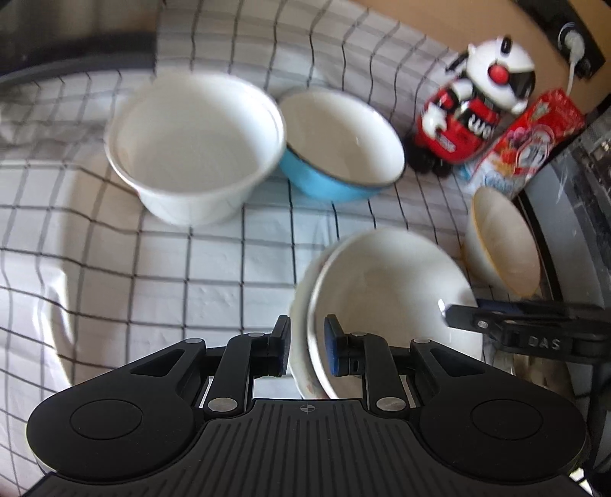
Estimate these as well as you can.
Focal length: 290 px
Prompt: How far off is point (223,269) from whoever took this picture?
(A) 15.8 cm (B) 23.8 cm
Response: (B)

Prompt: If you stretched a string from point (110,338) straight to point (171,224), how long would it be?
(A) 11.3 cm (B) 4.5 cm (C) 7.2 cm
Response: (A)

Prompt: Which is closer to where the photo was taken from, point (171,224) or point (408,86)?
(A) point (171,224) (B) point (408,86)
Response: (A)

